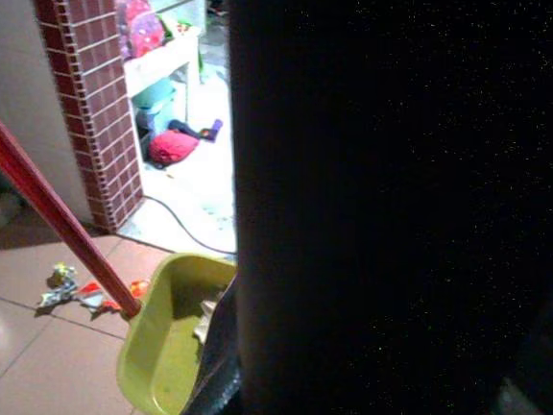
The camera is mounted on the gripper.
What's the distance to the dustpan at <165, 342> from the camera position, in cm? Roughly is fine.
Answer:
65
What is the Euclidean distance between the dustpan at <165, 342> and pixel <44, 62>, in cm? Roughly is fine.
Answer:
60
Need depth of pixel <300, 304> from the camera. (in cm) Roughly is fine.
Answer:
6
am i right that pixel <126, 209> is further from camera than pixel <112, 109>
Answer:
Yes
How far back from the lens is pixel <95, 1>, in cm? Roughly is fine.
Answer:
78
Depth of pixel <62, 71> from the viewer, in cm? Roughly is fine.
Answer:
79
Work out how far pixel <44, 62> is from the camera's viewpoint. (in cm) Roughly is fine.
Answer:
79
